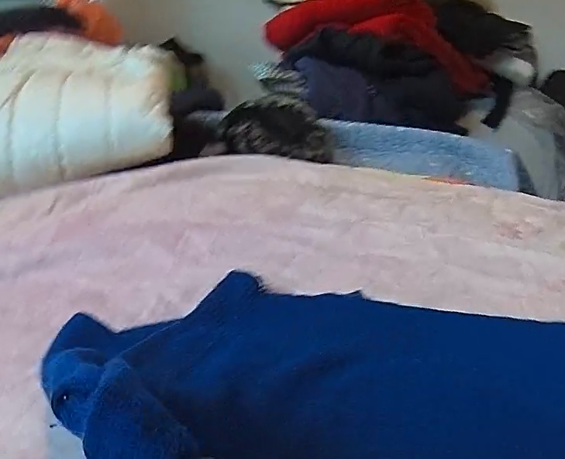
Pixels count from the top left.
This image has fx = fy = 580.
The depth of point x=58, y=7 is ninety centimetres.
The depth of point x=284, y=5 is two hundred four centimetres.
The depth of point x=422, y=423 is twenty-four centimetres.
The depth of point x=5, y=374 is twenty-eight centimetres.
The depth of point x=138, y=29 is two hundred eighty centimetres.
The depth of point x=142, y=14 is two hundred seventy-nine centimetres.
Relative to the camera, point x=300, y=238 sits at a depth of forty-seven centimetres.
